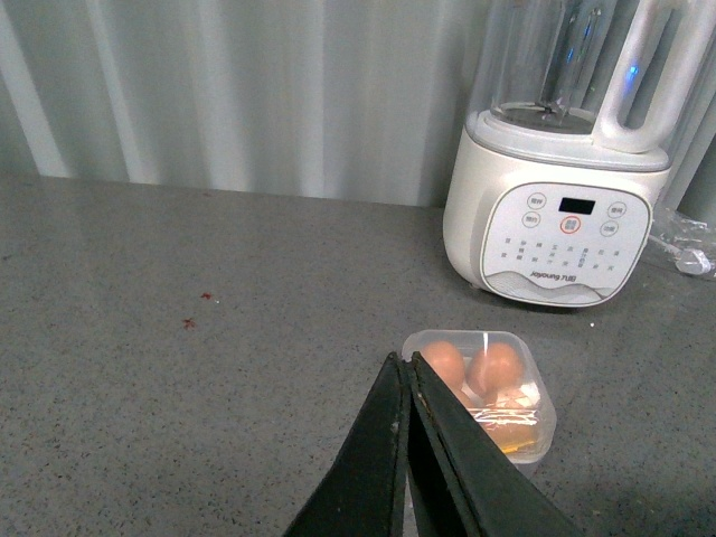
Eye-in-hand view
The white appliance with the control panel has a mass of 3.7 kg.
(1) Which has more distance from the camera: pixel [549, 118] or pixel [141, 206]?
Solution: Pixel [141, 206].
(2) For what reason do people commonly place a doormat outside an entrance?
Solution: People commonly place a doormat there so that visitors may wipe dirt and moisture from their shoes before entering.
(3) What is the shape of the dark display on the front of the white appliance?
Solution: A small rectangle
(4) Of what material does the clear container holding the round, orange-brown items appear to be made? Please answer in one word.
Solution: Plastic
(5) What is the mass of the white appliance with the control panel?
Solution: The mass of the white appliance is 3.7 kg.
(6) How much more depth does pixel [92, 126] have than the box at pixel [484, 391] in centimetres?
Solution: Around 34.7 cm.
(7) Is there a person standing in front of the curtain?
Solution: No, there is not.
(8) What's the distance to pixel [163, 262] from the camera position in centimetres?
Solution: Around 52.7 cm.
